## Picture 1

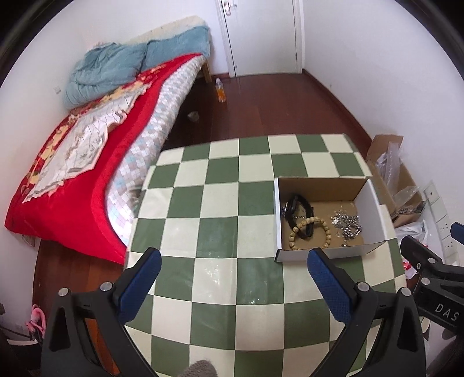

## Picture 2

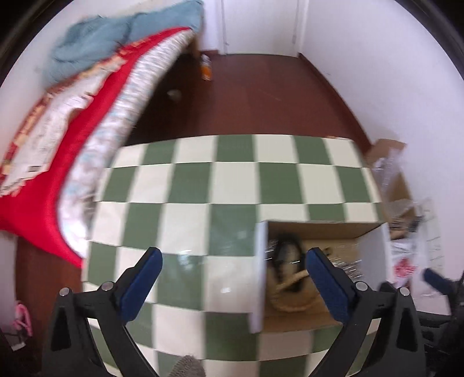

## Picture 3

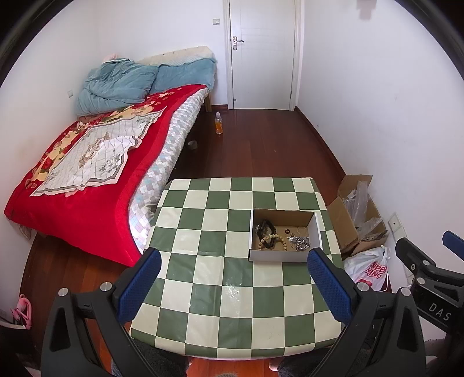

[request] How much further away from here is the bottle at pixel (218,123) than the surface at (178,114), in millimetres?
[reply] 650
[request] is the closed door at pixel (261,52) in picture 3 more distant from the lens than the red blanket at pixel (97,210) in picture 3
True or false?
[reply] true
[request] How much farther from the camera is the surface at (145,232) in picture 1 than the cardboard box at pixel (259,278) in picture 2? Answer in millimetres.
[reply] 179
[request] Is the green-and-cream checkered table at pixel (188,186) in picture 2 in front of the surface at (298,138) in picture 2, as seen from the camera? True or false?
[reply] true
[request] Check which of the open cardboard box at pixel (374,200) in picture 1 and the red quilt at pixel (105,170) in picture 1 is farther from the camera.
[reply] red quilt
